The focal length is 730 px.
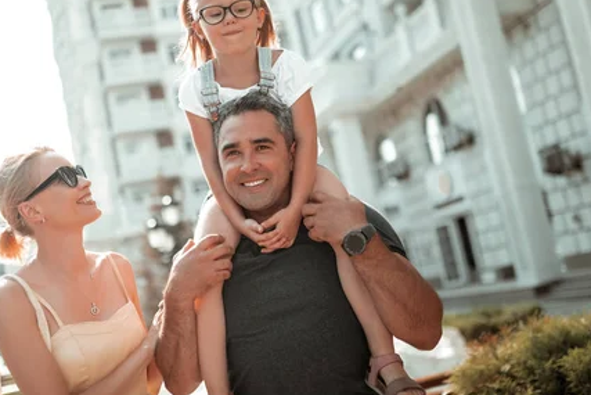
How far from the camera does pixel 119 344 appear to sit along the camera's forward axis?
249cm

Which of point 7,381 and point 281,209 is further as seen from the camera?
point 7,381

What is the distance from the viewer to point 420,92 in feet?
61.4

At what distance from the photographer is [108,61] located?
32.2 m

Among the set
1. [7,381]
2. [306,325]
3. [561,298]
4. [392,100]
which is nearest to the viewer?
[306,325]

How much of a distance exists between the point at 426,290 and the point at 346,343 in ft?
1.04

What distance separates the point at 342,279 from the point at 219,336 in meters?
0.44

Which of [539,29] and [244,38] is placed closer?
[244,38]

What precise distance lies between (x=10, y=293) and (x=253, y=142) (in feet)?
3.08

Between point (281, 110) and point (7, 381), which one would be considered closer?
point (281, 110)

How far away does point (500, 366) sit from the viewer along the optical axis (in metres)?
3.96

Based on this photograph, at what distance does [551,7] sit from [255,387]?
13589 millimetres

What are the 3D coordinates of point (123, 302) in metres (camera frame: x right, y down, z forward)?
(-0.62, 0.38, 2.63)

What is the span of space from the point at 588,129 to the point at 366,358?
12609 mm

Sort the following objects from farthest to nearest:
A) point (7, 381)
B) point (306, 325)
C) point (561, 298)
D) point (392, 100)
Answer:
point (392, 100) > point (561, 298) > point (7, 381) > point (306, 325)

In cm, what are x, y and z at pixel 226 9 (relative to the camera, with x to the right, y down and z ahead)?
(-25, -69, 266)

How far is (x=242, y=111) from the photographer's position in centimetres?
245

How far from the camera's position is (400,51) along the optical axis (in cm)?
1687

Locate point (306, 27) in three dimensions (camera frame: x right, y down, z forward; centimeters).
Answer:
(35, -545, 2352)

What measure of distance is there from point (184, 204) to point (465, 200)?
1625 cm

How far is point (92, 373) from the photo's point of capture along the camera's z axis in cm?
244

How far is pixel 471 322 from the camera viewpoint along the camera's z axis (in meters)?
11.0

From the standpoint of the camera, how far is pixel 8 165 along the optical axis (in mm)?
2567
